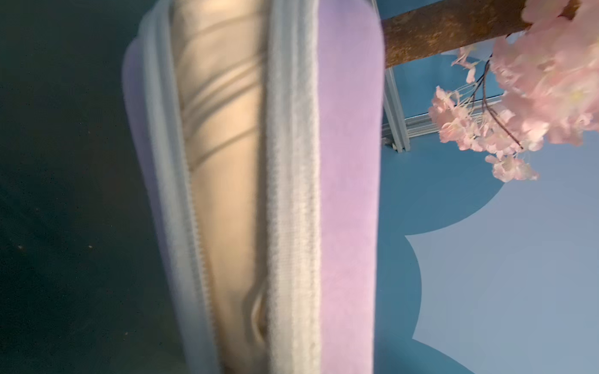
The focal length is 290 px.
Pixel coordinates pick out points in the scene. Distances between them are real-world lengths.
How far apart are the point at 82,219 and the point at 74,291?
3.0cm

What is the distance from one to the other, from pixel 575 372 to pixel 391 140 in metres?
0.518

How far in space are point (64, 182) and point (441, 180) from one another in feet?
2.260

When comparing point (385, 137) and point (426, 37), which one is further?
point (385, 137)

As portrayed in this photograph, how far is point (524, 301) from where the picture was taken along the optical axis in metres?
0.535

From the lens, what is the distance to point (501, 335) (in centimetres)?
52.7

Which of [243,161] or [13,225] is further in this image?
[13,225]

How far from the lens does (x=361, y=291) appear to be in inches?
2.37

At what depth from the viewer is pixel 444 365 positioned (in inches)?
21.26

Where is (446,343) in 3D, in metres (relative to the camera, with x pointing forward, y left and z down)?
(0.551, -0.283, 0.284)

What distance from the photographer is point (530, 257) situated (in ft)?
1.821

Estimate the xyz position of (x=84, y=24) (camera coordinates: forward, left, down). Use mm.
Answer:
(142, 106, -75)

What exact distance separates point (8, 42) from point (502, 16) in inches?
14.66

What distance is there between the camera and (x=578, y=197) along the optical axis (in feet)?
1.853

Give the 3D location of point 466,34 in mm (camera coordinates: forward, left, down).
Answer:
(312, -172, -147)

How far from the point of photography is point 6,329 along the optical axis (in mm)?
103

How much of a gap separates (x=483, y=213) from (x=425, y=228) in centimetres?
11.6

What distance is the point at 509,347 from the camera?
0.518 m

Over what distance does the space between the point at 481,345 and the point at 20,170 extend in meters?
0.678

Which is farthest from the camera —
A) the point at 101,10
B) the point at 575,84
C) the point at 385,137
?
the point at 385,137

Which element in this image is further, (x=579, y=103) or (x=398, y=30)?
(x=398, y=30)

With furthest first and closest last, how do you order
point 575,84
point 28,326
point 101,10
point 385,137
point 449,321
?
1. point 385,137
2. point 449,321
3. point 575,84
4. point 101,10
5. point 28,326

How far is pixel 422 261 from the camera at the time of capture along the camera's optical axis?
2.025 ft
